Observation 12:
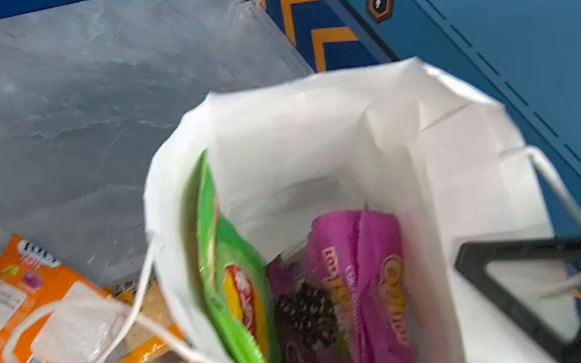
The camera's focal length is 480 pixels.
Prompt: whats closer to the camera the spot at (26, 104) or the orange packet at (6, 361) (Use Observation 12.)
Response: The orange packet at (6, 361).

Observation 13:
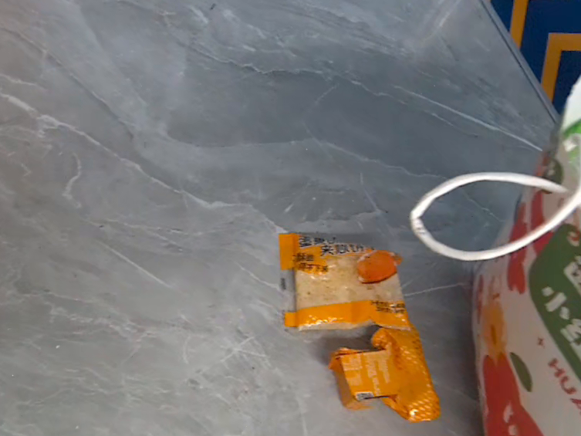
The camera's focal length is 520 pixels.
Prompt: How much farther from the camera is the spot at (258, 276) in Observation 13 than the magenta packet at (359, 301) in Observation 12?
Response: 78 millimetres.

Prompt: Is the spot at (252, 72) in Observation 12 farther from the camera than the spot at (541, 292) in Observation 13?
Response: Yes.

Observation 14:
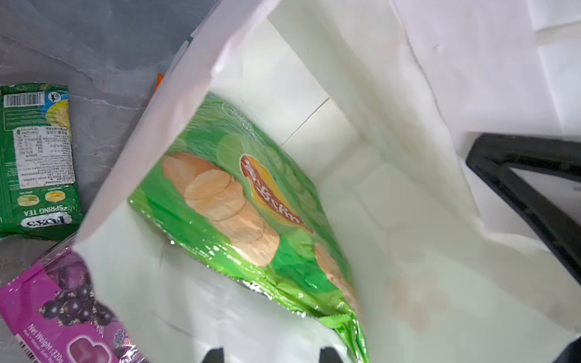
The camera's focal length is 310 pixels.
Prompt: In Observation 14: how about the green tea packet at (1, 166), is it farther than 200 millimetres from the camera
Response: Yes.

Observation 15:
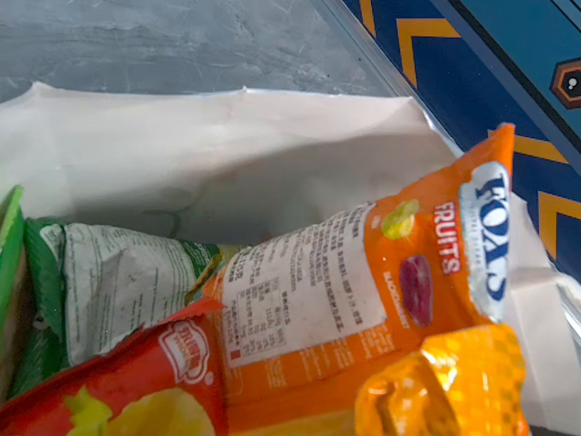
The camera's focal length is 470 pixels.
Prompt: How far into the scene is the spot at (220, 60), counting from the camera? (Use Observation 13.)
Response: 506 millimetres.

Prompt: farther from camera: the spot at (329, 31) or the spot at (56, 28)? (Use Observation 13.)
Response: The spot at (329, 31).

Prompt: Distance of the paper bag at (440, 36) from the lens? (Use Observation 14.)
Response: 121 millimetres.

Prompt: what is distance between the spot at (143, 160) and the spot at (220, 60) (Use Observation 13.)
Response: 139 millimetres.

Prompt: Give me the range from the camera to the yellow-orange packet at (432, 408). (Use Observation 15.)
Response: 89 millimetres.

